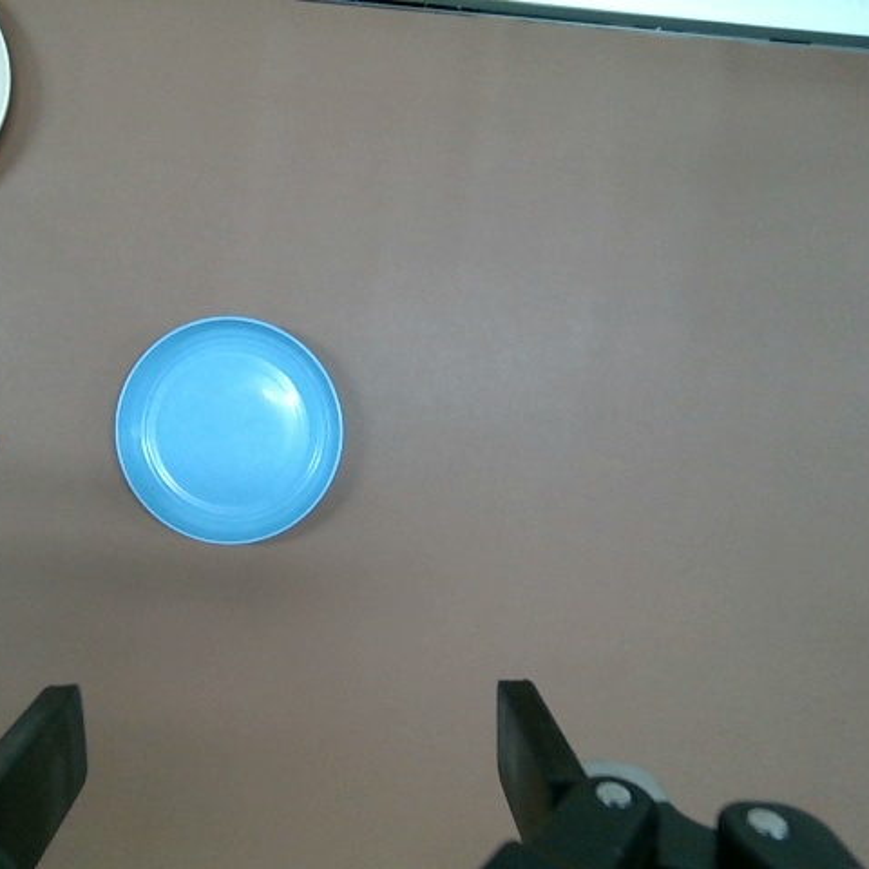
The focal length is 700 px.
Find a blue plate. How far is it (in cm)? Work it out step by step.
Position in the image: (229, 406)
Opposite edges: (229, 317), (229, 544)
Apparent span = 544 - 317 = 227 px
Real span ≈ 19.8 cm
Depth = focal length · real span / apparent span = 700 · 19.8 / 227 = 61.1 cm
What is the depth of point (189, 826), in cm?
65.0
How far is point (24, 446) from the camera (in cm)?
63.5
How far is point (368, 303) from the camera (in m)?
0.626
